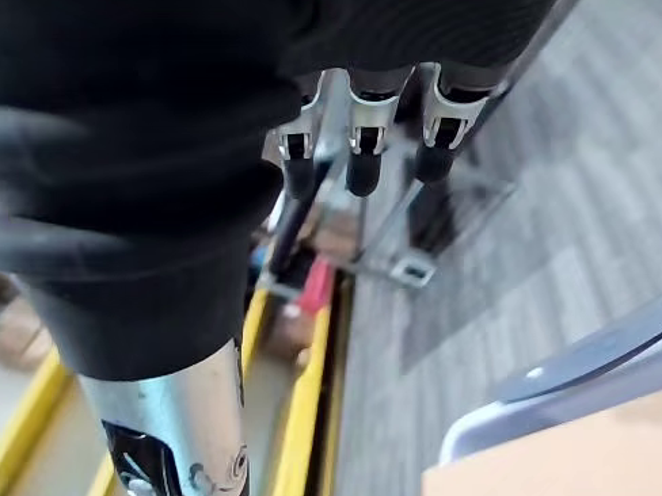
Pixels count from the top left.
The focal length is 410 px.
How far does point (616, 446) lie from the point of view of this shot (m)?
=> 0.21 m
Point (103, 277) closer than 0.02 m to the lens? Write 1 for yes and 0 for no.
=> 0
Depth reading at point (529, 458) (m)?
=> 0.25 m
